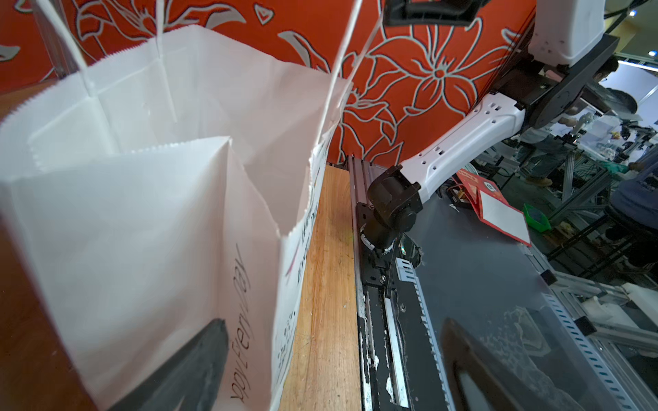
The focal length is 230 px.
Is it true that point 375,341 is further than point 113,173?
Yes

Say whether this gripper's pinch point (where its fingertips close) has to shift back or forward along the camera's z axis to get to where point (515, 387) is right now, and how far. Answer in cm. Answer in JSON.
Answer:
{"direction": "back", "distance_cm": 3.4}

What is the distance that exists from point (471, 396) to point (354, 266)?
33.9 cm

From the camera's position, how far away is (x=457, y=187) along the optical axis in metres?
0.717

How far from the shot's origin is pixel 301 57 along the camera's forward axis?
1.813 ft

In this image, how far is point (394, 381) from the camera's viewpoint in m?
0.301

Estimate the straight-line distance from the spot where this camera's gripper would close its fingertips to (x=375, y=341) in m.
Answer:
0.279

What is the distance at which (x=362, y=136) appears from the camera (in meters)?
0.667

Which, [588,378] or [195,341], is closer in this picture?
[195,341]

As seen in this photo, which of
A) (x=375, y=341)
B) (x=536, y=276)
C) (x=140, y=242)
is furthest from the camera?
(x=536, y=276)

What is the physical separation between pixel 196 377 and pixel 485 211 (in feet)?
2.365

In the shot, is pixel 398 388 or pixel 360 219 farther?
pixel 360 219

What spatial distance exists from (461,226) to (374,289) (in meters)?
0.362

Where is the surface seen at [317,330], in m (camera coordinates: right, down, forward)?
(-0.022, 0.168, 0.314)

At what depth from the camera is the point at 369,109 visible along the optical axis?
622 mm

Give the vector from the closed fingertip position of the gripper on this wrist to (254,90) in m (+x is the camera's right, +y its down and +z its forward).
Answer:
(-0.080, -0.153, 0.139)

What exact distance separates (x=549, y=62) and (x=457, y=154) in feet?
0.519

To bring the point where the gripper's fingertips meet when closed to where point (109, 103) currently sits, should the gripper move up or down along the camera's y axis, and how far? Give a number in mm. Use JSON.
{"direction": "up", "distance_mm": 102}

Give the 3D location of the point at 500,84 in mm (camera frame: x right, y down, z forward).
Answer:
(269, -172, 370)

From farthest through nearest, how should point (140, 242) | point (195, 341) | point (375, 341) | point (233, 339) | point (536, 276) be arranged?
point (536, 276)
point (375, 341)
point (233, 339)
point (140, 242)
point (195, 341)

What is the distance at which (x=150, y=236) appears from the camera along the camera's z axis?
4.39 inches

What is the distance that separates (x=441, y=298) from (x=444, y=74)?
488mm

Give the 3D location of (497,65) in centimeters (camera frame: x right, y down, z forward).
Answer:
(39.7, -30.1, 55.5)

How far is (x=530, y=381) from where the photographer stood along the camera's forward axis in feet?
1.179

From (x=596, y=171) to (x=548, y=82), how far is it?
3.162m

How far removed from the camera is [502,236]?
2.116 feet

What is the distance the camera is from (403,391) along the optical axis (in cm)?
29.5
